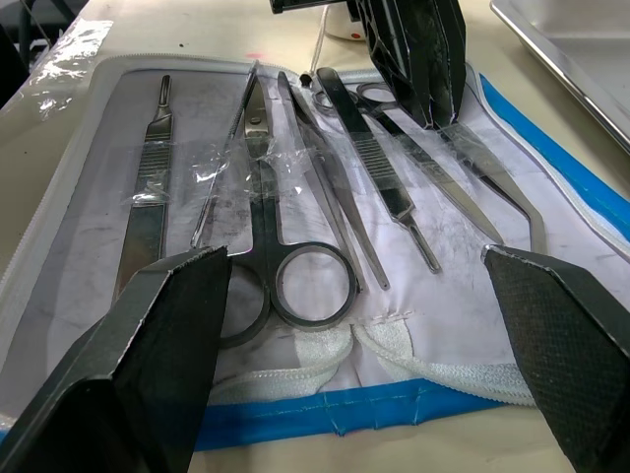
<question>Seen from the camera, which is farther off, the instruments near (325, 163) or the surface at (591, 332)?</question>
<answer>Probably the instruments near (325, 163).</answer>
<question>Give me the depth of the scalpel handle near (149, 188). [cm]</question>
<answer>12.3 cm from the camera.</answer>
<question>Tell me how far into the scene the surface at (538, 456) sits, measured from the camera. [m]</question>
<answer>Depth: 0.075 m.</answer>
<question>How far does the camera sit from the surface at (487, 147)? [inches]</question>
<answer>Somewhere near 5.6 in.</answer>
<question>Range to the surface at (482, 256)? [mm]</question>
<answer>Roughly 104 mm from the viewpoint.</answer>
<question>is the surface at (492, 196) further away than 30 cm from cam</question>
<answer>No.</answer>
